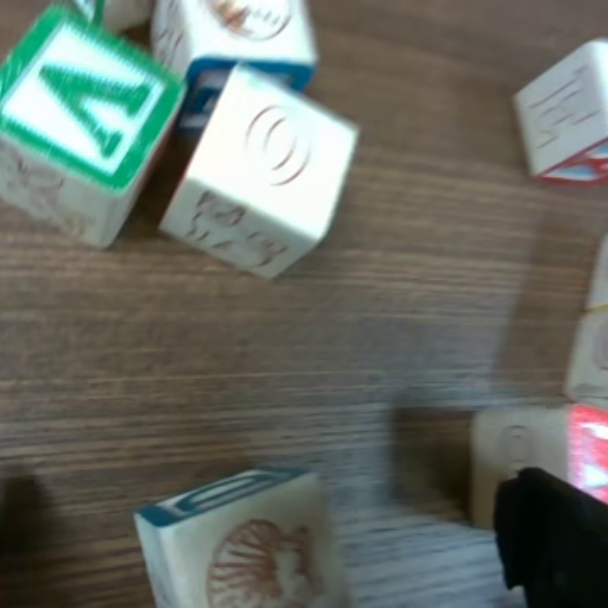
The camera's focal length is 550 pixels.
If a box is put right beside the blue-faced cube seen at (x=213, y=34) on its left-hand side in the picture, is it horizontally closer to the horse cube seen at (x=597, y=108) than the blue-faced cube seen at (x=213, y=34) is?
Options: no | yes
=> no
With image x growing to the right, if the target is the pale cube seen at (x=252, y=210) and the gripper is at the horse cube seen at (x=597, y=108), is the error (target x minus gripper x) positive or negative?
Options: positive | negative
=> negative
